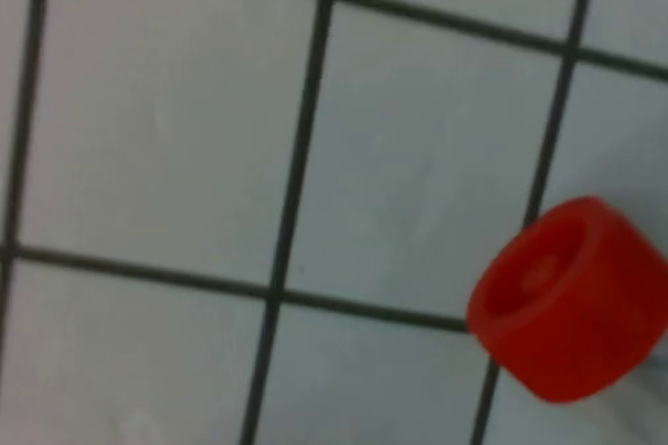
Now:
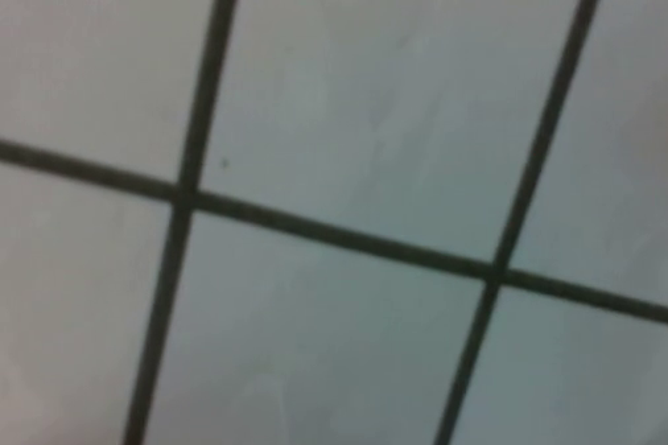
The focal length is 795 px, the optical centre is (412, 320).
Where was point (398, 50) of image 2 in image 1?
[419, 181]
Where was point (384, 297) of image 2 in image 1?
[420, 356]
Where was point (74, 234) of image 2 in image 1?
[199, 327]
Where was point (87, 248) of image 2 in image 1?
[208, 336]
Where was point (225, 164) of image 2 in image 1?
[302, 271]
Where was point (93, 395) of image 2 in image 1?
[213, 441]
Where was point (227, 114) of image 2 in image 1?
[302, 235]
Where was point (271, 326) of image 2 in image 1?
[338, 383]
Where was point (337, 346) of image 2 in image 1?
[387, 394]
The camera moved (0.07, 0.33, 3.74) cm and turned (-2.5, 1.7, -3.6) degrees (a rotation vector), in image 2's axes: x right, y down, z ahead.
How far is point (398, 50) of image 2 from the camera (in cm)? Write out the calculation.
Match in image 1: (419, 181)
Lens distortion: small
Without the rotation = (419, 181) rotated by (2.5, -1.7, 3.6) degrees = (405, 145)
Parallax in y = 145 − 50 = 95 px
Pixels from centre = 145 − 320 = -175 px
Depth = (focal length × move down − pixels from centre × move ahead) ÷ parallax = (795 × 0.33 − (-175) × 3.74) ÷ 95 = (262.35 − (-654.5)) ÷ 95 = 916.85 ÷ 95 = 9.7 cm
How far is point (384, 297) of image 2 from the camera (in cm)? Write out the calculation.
Match in image 1: (420, 356)
Lens distortion: small
Without the rotation = (420, 356) rotated by (2.5, -1.7, 3.6) degrees = (395, 321)
Parallax in y = 321 − 297 = 24 px
Pixels from centre = 321 − 320 = 1 px
Depth = (focal length × move down − pixels from centre × move ahead) ÷ parallax = (795 × 0.33 − 1 × 3.74) ÷ 24 = (262.35 − 3.74) ÷ 24 = 258.61 ÷ 24 = 10.8 cm
